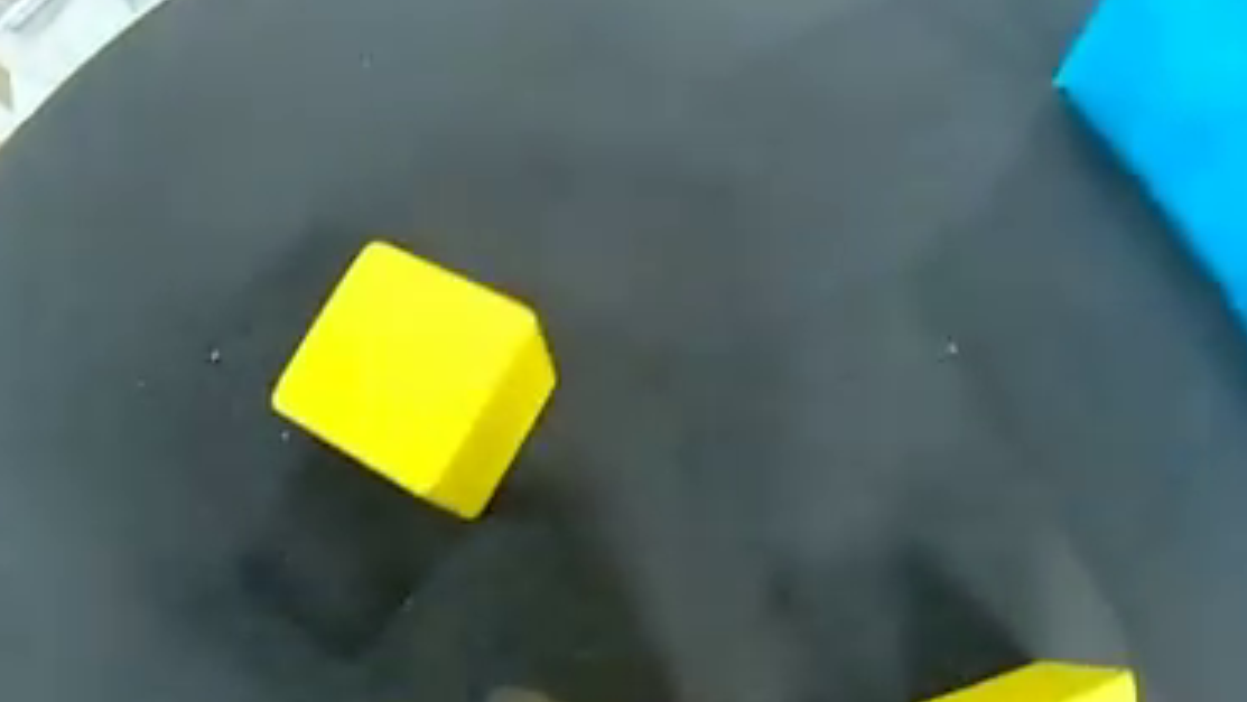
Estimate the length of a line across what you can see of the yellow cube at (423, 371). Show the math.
Real size ≈ 3.0 cm
Endpoints: (370, 464), (475, 284)
Apparent size = √((475 − 370)² + (464 − 284)²) = 208 px
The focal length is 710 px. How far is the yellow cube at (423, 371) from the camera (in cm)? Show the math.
Distance = focal length × real size / apparent size = 710 × 3.0 / 208 = 10.2 cm
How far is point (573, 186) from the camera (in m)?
0.134
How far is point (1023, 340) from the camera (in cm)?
12.0
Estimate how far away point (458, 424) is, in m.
0.096
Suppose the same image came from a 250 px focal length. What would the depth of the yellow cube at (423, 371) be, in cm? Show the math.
Distance = focal length × real size / apparent size = 250 × 3.0 / 208 = 3.6 cm
